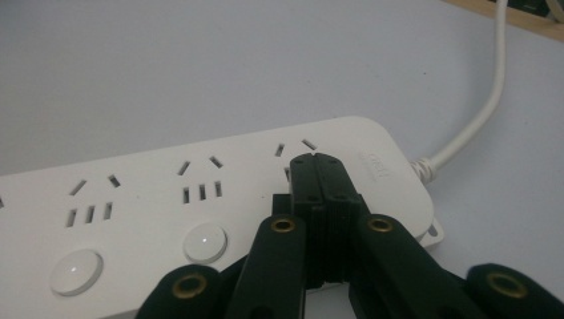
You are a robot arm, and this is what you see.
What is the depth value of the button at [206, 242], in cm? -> 10.0 cm
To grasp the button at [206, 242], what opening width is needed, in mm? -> 15 mm
